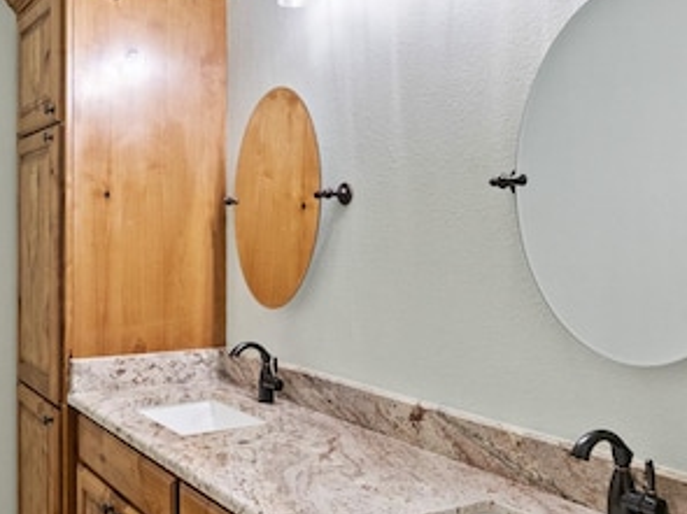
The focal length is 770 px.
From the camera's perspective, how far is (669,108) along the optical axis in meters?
1.40

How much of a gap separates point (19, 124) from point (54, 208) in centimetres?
60

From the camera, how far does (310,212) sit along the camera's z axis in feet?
7.20

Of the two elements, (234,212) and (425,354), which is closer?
(425,354)

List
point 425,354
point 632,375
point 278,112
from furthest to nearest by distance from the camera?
point 278,112, point 425,354, point 632,375

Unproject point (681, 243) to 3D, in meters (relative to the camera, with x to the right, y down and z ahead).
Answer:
(0.54, -0.02, 1.38)

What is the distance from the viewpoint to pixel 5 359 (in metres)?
2.80

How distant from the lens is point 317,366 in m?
2.19

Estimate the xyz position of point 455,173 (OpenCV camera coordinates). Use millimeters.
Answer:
(238, -187, 1775)

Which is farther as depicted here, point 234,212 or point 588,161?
point 234,212

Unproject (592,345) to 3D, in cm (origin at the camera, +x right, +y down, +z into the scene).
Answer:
(44, 16, 149)

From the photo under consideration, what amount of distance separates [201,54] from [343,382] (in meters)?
1.20

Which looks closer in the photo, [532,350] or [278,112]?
[532,350]

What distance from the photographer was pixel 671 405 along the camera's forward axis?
1389 mm

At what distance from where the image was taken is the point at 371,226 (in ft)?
6.56

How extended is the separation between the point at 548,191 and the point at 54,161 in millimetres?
1539

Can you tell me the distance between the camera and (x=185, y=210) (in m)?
2.51

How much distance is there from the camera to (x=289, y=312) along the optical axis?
2.29 metres

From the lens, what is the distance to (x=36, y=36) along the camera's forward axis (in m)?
2.55

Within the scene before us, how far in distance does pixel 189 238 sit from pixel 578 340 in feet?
4.56

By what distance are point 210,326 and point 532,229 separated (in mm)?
1316

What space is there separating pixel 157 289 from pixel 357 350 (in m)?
0.78

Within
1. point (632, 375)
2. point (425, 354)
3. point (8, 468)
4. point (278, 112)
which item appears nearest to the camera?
point (632, 375)
